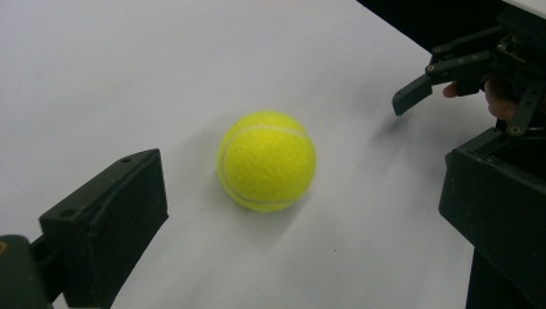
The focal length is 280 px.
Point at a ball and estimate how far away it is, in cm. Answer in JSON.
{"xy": [268, 160], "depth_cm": 16.0}
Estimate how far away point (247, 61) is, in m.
0.284
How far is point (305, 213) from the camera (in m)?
0.220
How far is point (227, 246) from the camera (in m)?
0.188
